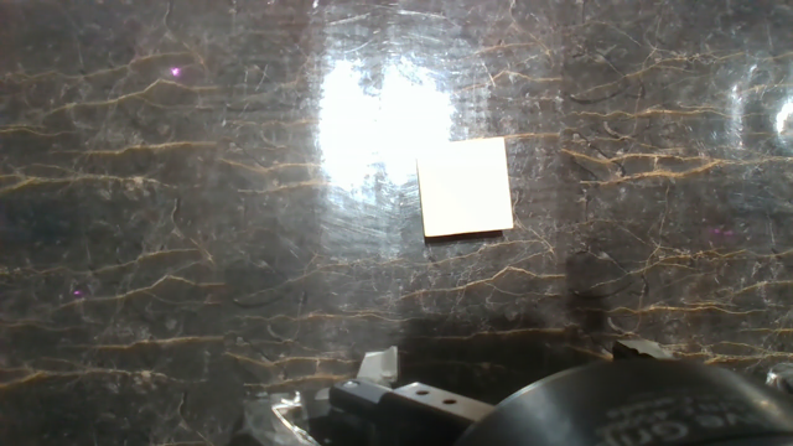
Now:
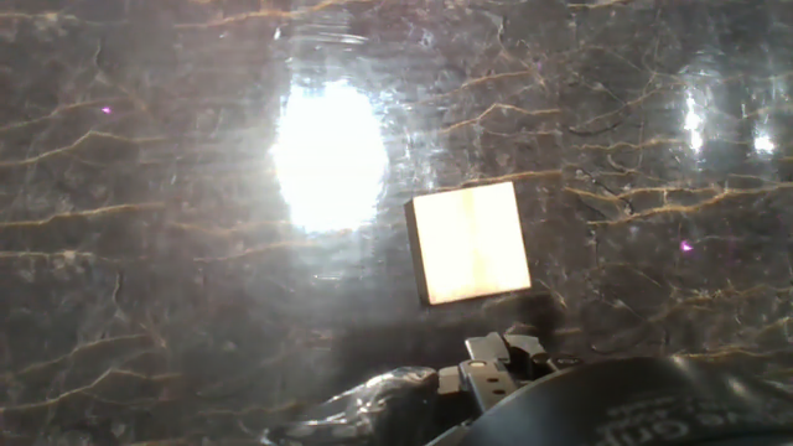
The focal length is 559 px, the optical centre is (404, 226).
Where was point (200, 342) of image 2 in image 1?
[238, 260]
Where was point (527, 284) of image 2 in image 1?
[510, 226]
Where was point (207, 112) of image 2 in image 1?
[254, 67]
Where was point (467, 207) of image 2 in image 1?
[463, 156]
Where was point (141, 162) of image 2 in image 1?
[199, 107]
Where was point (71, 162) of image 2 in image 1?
[143, 104]
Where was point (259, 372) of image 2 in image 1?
[285, 288]
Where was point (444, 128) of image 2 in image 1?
[455, 90]
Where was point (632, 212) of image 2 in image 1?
[623, 175]
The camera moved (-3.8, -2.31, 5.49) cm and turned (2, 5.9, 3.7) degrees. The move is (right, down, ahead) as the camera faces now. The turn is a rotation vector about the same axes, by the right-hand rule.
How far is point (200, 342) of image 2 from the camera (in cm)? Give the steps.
Match in image 1: (238, 260)
Lens distortion: small
With the camera's turn undone = (238, 260) rotated by (-2, -5.9, -3.7) degrees = (176, 294)
Parallax in y = 294 - 342 = -48 px
Pixels from centre = 294 - 226 = 68 px
Depth = (focal length * move down - pixels from centre * move ahead) / parallax = (559 * (-2.31) - 68 * 5.49) / (-48) = (-1291.29 - 373.32) / (-48) = -1664.61 / (-48) = 34.7 cm
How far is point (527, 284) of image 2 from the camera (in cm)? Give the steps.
Match in image 1: (510, 226)
Lens distortion: small
With the camera's turn undone = (510, 226) rotated by (-2, -5.9, -3.7) degrees = (452, 240)
Parallax in x = 452 - 527 = -75 px
Pixels from centre = 452 - 404 = 48 px
Depth = (focal length * move right - pixels from centre * move ahead) / parallax = (559 * (-3.8) - 48 * 5.49) / (-75) = (-2124.2 - 263.52) / (-75) = -2387.72 / (-75) = 31.8 cm
